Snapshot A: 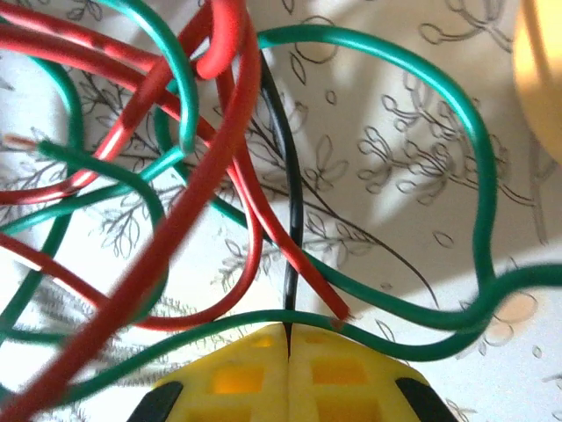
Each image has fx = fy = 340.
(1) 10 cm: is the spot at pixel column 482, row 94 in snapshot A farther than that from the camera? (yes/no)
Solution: No.
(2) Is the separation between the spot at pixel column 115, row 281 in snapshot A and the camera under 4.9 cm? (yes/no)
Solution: No.
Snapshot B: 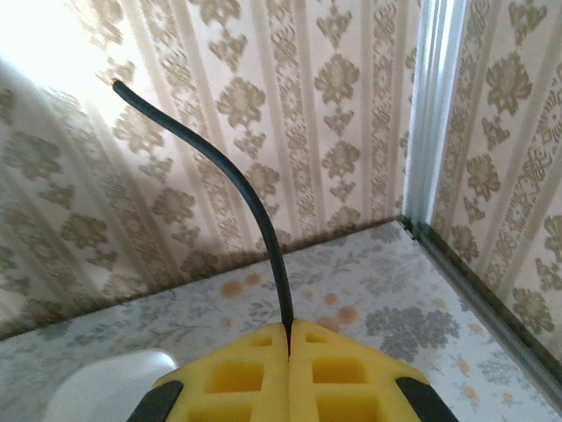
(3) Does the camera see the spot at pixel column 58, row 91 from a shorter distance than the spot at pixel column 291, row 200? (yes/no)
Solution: Yes.
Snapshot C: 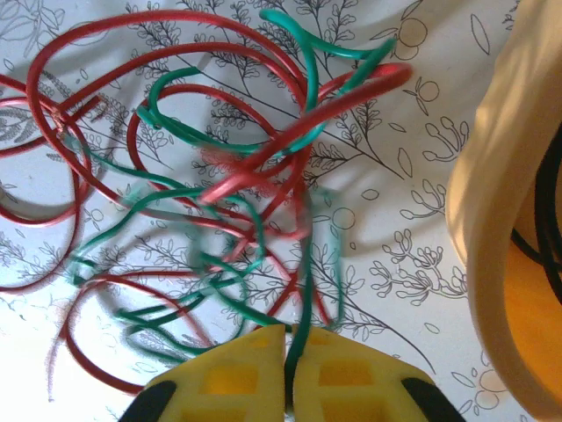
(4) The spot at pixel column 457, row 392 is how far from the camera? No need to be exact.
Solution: The depth is 15 cm.
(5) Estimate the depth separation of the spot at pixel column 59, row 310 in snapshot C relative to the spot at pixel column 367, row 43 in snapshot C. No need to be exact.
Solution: My estimate is 5 cm.
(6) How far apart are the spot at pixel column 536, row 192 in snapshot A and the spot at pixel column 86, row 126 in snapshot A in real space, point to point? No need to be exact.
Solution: Approximately 11 cm.
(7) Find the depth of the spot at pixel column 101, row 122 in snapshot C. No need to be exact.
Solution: Maybe 14 cm.
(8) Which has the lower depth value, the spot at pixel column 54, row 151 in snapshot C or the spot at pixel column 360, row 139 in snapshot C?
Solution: The spot at pixel column 360, row 139 in snapshot C, it seems.
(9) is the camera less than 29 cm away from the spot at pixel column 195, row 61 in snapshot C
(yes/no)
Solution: Yes.
